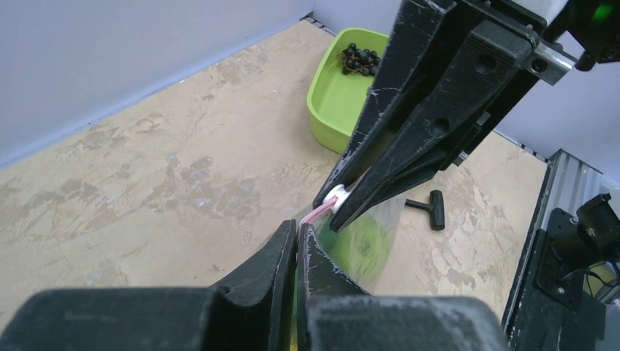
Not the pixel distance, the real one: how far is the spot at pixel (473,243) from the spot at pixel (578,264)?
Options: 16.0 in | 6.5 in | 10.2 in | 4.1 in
6.5 in
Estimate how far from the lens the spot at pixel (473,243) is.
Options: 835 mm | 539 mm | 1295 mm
539 mm
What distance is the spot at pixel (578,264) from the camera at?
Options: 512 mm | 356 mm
512 mm
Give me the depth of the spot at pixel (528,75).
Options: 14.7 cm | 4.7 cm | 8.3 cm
14.7 cm
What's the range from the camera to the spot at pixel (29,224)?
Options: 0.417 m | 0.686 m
0.417 m
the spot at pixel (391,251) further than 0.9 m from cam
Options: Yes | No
No
